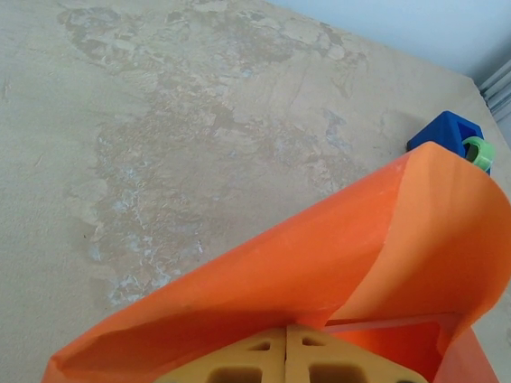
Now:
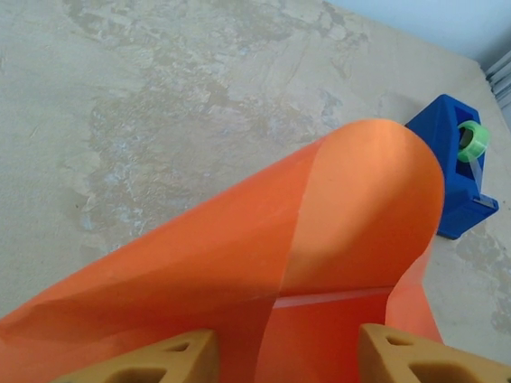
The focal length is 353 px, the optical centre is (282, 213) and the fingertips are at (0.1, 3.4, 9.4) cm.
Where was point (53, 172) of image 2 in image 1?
[60, 201]
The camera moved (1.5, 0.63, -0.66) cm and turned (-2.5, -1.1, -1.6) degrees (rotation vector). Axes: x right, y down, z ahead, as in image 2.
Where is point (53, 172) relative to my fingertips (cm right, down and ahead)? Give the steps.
In image 1: (60, 201)
Lens distortion: small
Without the rotation = (60, 201) rotated by (2.5, 1.1, 1.6) degrees = (69, 180)
Parallax in x = 69 - 53 = 16 px
Pixels from centre = 69 - 282 = -213 px
Depth = (focal length × move right - pixels from centre × move ahead) / parallax = (353 × 1.5 - (-213) × (-0.66)) / 16 = (529.5 - 140.58) / 16 = 388.92 / 16 = 24.3 cm
Right of the camera ≈ -16.0 cm
Down from the camera ≈ -2.9 cm
From the fingertips = (right, down, depth) - fingertips = (-16.0, -2.9, 24.3) - (0.1, 3.4, 9.4) = (-16.1, -6.3, 14.9) cm
Between the fingers? no
